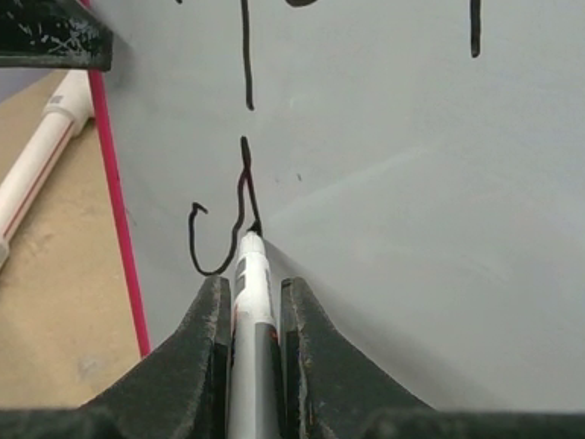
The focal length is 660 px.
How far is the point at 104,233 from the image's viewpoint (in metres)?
0.45

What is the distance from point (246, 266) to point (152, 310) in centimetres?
10.4

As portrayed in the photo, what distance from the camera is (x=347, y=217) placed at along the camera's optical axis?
0.20m

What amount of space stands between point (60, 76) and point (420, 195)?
1.679 ft

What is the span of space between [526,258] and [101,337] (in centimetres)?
27.8

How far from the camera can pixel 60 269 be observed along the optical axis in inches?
17.01

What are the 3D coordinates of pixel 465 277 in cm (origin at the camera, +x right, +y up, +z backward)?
(4.9, -1.6, -18.9)

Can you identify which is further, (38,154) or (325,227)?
(38,154)

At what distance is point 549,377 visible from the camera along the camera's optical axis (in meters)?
0.19

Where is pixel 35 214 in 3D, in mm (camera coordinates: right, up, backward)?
(-190, 3, -478)

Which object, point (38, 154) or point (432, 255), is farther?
point (38, 154)

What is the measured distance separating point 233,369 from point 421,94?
9.3 cm

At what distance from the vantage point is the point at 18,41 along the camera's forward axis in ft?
0.66

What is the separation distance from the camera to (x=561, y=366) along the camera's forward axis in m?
0.18

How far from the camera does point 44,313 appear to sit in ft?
1.34

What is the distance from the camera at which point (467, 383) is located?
205 millimetres

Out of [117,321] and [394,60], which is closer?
[394,60]

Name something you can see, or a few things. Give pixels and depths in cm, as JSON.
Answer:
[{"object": "marker", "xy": [256, 380], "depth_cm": 11.1}]
